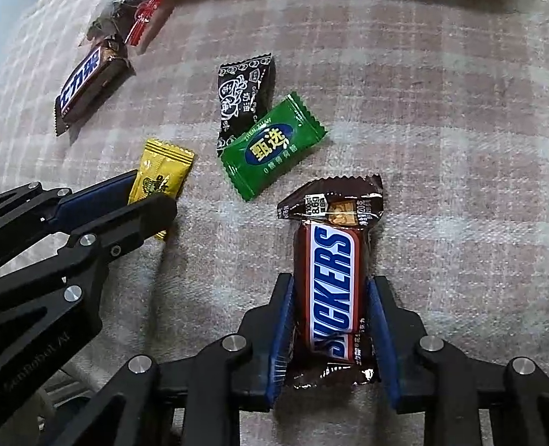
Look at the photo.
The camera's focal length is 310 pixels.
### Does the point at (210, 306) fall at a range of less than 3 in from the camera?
No.

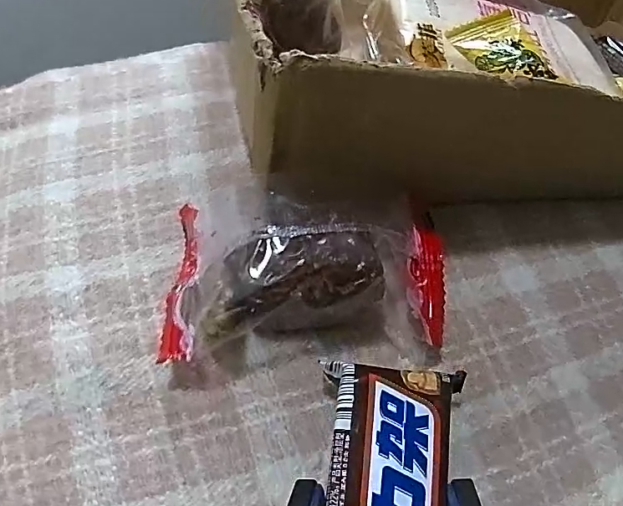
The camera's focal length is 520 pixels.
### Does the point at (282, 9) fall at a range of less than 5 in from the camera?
No.

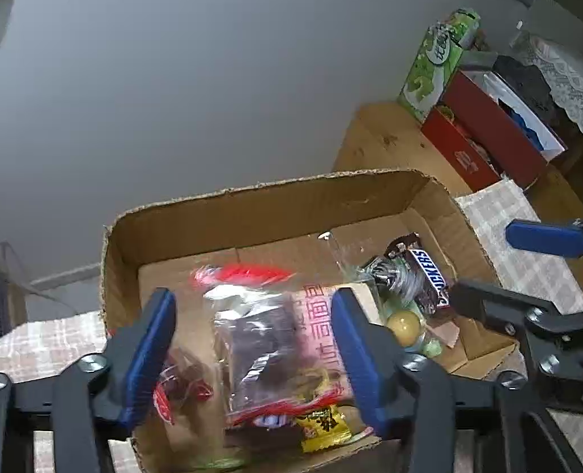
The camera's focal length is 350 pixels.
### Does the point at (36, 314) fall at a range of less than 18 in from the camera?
No.

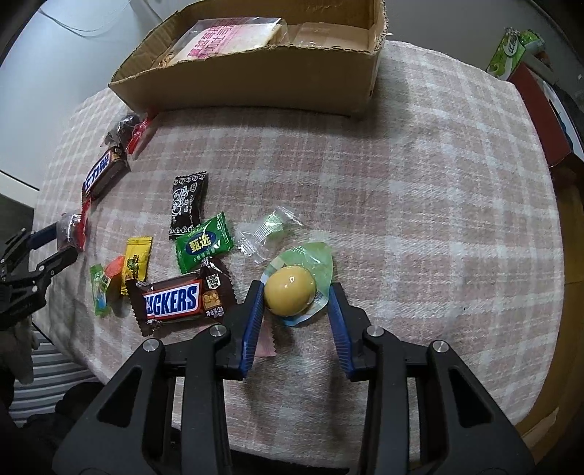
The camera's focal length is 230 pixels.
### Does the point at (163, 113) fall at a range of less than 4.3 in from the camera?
No.

